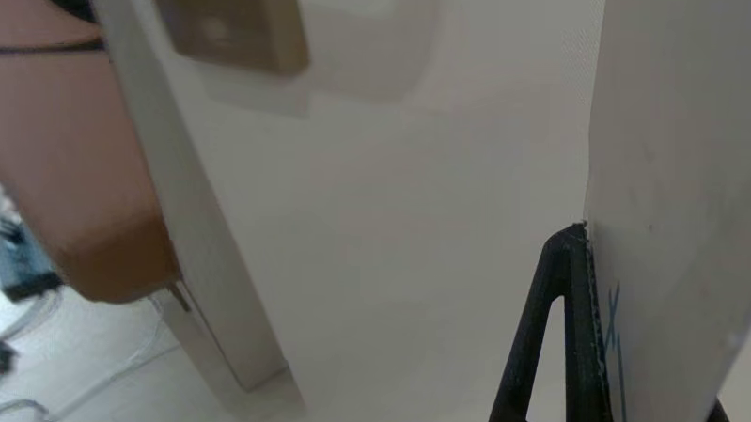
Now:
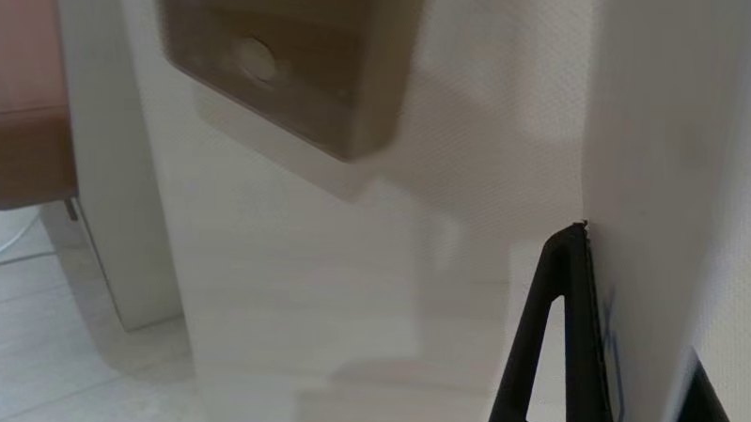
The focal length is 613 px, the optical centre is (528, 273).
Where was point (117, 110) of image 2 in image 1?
[193, 199]
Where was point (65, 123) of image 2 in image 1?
[160, 221]
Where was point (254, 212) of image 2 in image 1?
[251, 147]
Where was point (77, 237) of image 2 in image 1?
[194, 328]
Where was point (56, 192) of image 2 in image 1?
[165, 279]
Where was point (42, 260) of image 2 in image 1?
[172, 354]
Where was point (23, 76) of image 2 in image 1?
[124, 193]
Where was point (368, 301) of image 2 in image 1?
[336, 183]
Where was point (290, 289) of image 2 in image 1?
[290, 197]
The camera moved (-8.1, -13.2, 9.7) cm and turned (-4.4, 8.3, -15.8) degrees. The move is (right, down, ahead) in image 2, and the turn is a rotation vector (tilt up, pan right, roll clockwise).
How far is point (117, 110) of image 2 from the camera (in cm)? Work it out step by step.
Same point in image 1: (193, 199)
Lens distortion: small
Corrected for the turn = (193, 199) rotated by (4.4, -8.3, 15.8) degrees = (105, 29)
Parallax in y = 29 - 110 = -81 px
Pixels from centre = 29 - 273 = -244 px
Depth = (focal length * move down - pixels from centre * move ahead) / parallax = (613 * (-13.2) - (-244) * 9.7) / (-81) = (-8091.6 - (-2366.8)) / (-81) = -5724.8 / (-81) = 70.7 cm
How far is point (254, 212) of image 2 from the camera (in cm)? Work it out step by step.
Same point in image 1: (251, 147)
Lens distortion: small
Corrected for the turn = (251, 147) rotated by (4.4, -8.3, 15.8) degrees = (186, -6)
Parallax in y = -6 - 212 = -218 px
Pixels from centre = -6 - 273 = -279 px
Depth = (focal length * move down - pixels from centre * move ahead) / parallax = (613 * (-13.2) - (-279) * 9.7) / (-218) = (-8091.6 - (-2706.3)) / (-218) = -5385.3 / (-218) = 24.7 cm
